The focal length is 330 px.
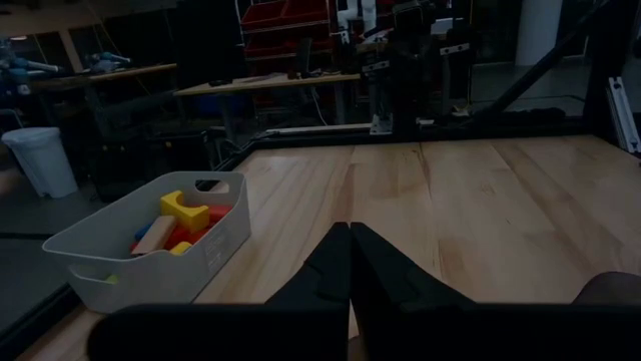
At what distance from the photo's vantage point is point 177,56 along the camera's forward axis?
3530mm

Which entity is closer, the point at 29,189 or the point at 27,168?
the point at 27,168

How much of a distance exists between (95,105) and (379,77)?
3.394 metres

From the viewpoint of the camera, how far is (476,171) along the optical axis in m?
0.548

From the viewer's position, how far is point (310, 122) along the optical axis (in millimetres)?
3838

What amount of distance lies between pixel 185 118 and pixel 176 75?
1.594 feet

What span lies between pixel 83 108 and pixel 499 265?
3.908m

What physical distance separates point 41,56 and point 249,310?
474.2cm

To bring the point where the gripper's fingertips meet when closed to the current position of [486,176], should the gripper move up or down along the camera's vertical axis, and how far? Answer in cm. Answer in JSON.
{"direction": "up", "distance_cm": 3.0}

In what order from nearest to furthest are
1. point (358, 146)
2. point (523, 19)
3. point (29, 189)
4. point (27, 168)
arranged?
point (358, 146), point (27, 168), point (29, 189), point (523, 19)

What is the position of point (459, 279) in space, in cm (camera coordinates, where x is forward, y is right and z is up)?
(32.5, 13.7, -9.6)

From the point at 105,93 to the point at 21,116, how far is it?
2.505 feet

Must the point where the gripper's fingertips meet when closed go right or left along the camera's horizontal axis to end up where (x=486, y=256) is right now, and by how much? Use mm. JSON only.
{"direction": "right", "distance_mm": 168}

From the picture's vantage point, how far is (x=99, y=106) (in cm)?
306.9

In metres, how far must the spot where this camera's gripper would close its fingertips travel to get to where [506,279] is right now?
0.279

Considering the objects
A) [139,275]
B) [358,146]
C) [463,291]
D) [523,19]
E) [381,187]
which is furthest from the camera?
[523,19]

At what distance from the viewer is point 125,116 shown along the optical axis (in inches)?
130.16

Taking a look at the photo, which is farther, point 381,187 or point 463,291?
point 381,187

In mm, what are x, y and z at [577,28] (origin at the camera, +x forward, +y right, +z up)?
(597, 474, 289)

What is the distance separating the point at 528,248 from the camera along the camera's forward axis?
35.6cm

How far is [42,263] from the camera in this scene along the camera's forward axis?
205.2cm

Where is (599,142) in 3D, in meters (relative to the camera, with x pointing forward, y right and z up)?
(0.601, 0.518, 0.077)

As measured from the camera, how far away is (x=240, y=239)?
0.420 meters

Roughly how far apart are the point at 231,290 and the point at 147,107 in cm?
366.6

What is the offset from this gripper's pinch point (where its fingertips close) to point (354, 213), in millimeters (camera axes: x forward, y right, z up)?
(358, 35, -23)

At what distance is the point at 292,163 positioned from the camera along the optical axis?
27.02 inches

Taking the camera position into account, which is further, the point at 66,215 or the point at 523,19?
the point at 523,19
